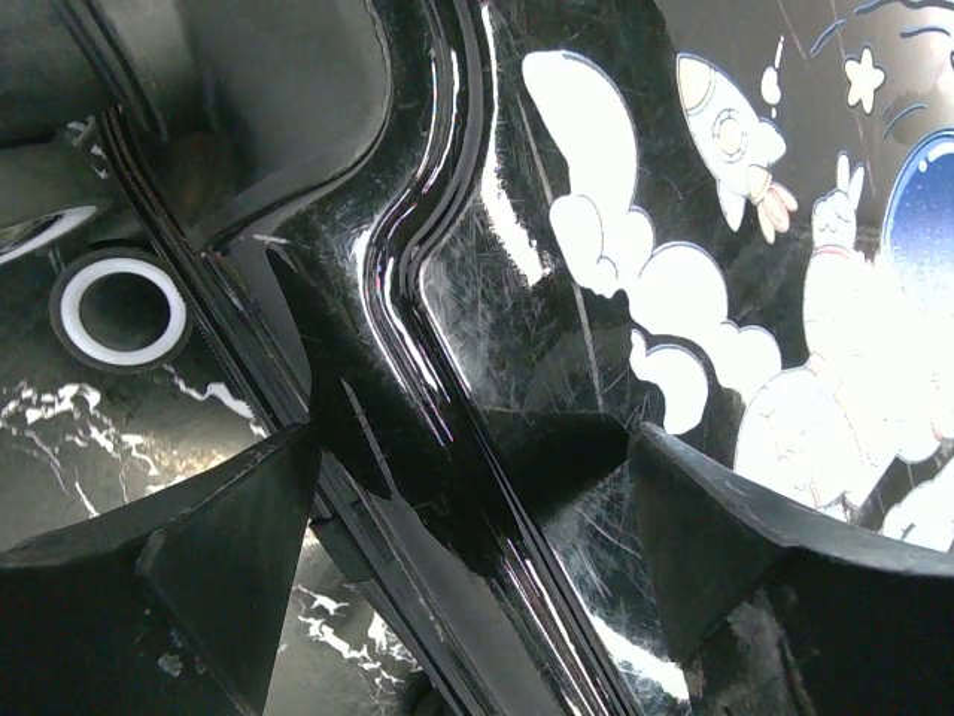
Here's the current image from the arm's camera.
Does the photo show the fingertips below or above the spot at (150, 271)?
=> Below.
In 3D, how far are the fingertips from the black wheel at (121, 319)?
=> Around 225 millimeters.
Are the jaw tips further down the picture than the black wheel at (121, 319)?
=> Yes.
